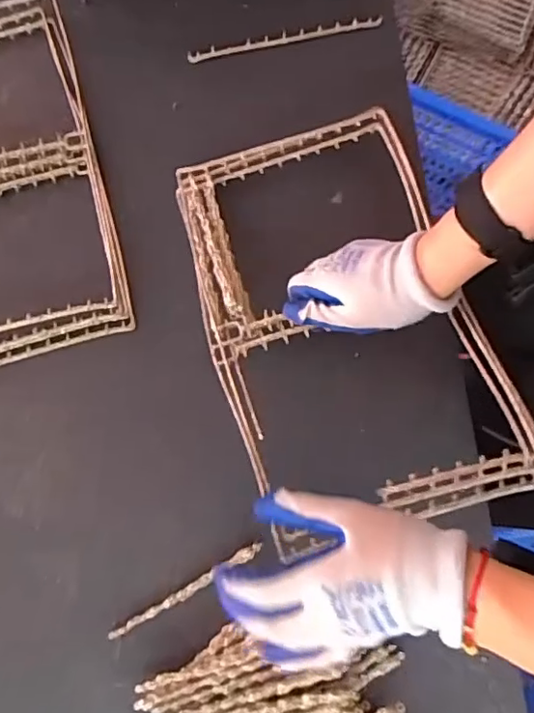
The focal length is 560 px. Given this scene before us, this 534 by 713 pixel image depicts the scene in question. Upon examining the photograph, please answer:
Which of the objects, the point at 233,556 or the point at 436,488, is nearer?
the point at 436,488

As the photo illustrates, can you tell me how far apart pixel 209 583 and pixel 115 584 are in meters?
0.087

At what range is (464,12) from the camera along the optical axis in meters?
1.061

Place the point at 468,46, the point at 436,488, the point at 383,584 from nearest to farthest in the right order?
the point at 383,584
the point at 436,488
the point at 468,46

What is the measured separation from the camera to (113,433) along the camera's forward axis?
0.555 m

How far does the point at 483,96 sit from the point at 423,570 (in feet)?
3.391

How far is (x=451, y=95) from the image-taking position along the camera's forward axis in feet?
3.617

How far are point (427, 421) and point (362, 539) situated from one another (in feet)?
0.749

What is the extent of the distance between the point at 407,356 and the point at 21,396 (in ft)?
1.285

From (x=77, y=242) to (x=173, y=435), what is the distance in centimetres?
22.4

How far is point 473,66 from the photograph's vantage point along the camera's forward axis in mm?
1107

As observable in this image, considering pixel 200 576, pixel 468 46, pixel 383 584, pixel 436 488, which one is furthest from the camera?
pixel 468 46

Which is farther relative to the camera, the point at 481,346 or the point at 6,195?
the point at 6,195

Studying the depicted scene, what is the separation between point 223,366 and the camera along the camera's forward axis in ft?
1.661

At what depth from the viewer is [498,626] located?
34.7cm

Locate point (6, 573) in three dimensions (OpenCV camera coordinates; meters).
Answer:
(-0.244, 0.200, 0.525)

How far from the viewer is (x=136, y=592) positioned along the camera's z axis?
0.529 meters

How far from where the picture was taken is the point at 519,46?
1067 millimetres

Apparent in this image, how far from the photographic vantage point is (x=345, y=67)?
61.0 cm

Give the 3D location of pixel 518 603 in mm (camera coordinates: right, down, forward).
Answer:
(142, 139, 345)

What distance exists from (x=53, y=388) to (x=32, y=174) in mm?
222

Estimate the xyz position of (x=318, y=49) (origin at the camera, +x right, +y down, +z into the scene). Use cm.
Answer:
(5.6, -33.8, 60.0)

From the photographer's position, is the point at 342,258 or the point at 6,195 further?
the point at 6,195
